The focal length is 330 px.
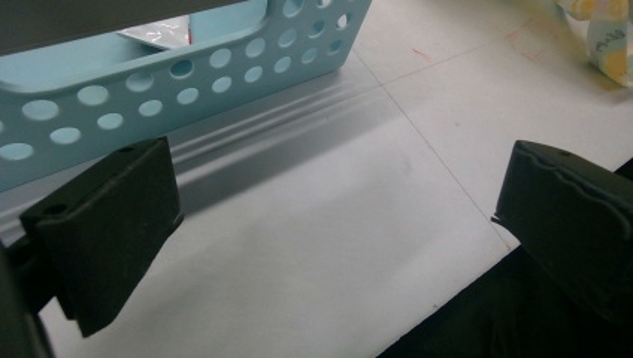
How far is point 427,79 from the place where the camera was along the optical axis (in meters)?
0.20

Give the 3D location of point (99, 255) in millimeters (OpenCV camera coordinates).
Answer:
(-40, 14, 60)

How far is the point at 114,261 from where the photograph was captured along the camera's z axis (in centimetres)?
6.4

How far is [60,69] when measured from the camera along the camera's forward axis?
0.15 meters

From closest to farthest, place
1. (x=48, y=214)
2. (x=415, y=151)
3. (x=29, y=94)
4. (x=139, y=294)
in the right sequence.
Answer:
(x=48, y=214), (x=29, y=94), (x=139, y=294), (x=415, y=151)

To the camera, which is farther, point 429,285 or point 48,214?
point 429,285

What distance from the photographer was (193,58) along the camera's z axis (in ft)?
0.39

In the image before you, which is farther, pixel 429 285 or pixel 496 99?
pixel 496 99

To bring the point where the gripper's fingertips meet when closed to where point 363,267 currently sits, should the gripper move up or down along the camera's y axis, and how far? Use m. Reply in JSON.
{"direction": "down", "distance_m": 0.042}

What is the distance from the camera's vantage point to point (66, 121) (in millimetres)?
112

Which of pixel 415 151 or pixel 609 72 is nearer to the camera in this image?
pixel 415 151

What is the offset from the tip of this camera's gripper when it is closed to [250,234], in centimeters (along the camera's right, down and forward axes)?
(-3.2, 2.8, 2.7)

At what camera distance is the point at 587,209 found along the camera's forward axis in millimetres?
62

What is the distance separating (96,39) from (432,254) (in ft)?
0.64

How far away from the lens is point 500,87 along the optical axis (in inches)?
8.05

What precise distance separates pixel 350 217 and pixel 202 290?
6.8cm

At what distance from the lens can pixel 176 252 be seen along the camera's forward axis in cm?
12.7

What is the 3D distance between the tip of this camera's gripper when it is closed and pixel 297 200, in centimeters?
4.3

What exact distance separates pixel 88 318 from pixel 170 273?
0.07 metres

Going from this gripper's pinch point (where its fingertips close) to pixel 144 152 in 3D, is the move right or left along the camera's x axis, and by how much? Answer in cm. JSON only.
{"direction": "left", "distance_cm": 4.4}

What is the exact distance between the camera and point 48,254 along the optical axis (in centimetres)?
5.4

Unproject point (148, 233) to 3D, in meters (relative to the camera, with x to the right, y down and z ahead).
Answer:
(-0.038, 0.012, 0.074)

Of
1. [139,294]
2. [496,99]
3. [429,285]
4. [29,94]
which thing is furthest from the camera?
[496,99]

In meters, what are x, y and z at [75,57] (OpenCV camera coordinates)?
(-0.116, -0.059, 0.154)

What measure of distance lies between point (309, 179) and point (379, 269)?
0.05 m

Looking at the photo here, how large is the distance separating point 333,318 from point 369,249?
32 mm

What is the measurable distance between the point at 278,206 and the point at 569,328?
0.14m
